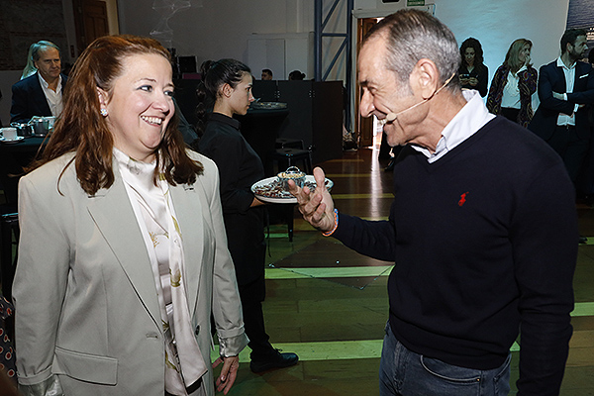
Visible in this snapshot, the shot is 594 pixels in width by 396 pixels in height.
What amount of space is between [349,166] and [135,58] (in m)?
6.48

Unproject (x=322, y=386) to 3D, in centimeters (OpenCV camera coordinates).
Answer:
(13, 97, 242)

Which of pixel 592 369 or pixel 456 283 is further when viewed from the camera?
pixel 592 369

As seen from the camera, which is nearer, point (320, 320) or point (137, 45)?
point (137, 45)

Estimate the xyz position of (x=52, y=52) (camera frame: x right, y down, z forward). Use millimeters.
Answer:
(-2131, -1266, 4094)

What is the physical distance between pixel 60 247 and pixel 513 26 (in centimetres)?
886

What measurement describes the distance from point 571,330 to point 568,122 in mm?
4611

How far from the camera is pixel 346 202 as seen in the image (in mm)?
5484

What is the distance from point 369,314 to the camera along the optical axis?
3.13 meters

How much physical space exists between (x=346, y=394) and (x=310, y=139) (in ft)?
18.1

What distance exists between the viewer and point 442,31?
3.59ft

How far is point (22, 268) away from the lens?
1.15m

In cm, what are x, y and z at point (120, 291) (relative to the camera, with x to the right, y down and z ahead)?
(-45, 24, 119)

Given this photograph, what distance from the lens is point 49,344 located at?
3.90 feet

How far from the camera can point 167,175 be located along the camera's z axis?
4.34ft

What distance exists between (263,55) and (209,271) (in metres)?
9.09

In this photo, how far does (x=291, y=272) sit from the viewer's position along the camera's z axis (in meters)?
3.77

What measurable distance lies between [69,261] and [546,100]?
4.87m

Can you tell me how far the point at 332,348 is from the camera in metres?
2.75

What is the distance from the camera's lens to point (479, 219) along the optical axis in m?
1.05

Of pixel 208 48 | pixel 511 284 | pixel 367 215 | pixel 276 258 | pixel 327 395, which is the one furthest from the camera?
pixel 208 48

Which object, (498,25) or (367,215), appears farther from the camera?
(498,25)

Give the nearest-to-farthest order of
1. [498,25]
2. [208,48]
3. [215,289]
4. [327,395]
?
1. [215,289]
2. [327,395]
3. [498,25]
4. [208,48]
